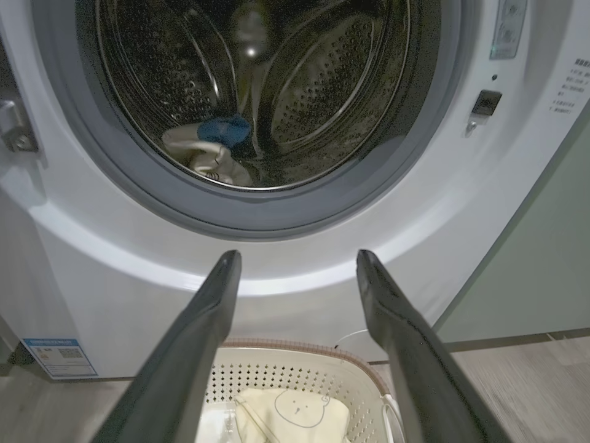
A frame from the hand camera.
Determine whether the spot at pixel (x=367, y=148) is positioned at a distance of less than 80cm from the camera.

yep

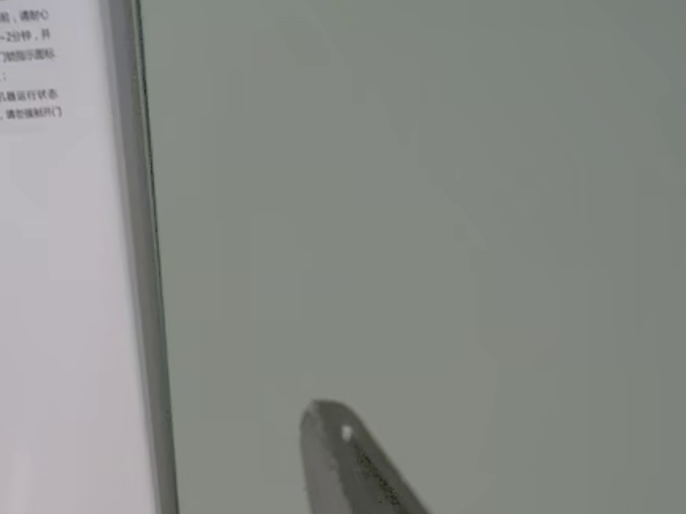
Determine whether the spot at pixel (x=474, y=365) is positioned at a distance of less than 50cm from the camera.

yep

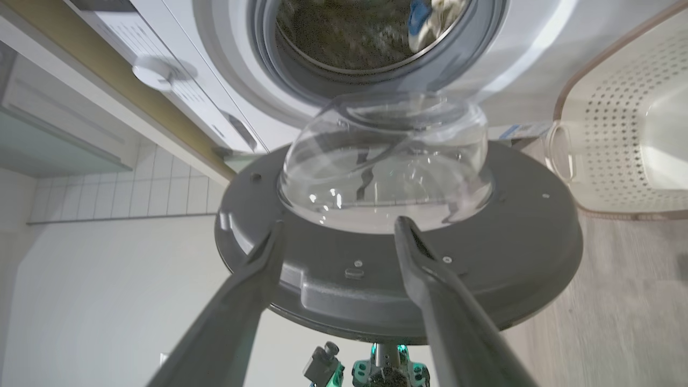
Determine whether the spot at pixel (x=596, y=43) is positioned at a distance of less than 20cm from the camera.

nope

